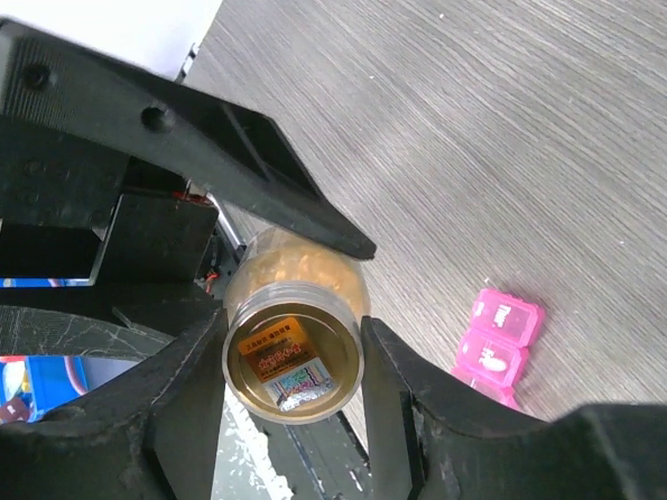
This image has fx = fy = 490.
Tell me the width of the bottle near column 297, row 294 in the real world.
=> I'd estimate 0.036 meters.
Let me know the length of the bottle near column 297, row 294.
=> Approximately 0.058 meters.
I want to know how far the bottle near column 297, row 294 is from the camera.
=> Depth: 0.133 meters.
